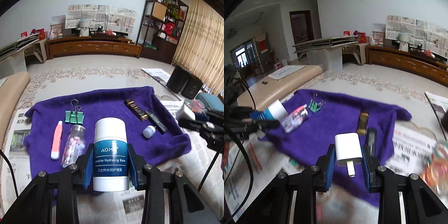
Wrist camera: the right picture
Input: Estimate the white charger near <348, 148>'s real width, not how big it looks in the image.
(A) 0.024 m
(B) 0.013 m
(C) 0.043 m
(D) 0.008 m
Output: A
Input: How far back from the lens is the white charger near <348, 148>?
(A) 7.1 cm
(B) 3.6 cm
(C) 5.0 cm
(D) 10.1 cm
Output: D
